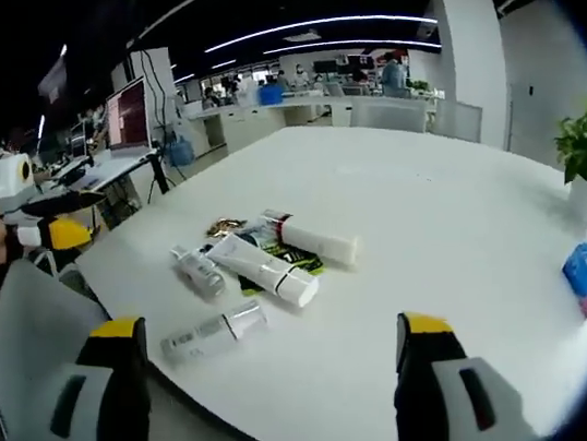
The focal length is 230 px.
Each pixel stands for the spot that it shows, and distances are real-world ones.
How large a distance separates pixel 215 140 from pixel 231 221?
3.847 meters

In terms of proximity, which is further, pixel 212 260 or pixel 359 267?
pixel 212 260

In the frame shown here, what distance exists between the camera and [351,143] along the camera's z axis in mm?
813

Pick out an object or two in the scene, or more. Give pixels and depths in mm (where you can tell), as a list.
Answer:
- small bottle [200,270]: 293 mm
- clear-capped bottle [214,335]
- white tube [319,241]: 325 mm

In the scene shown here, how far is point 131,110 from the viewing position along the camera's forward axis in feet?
1.721

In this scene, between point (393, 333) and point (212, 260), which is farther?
point (212, 260)

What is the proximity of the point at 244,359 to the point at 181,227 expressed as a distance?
330mm

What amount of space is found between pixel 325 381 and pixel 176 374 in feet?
0.529

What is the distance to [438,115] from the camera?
146.0 centimetres

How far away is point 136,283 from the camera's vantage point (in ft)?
1.026

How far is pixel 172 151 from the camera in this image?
317.5 centimetres

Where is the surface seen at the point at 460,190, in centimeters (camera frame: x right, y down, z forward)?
(41.8, -7.0, 45.4)

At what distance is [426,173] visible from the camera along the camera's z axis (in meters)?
0.546

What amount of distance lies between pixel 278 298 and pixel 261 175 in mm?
427

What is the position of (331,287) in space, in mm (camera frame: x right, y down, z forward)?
(50, 87, 287)

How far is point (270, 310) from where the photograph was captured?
0.872ft

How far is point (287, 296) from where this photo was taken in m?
0.259
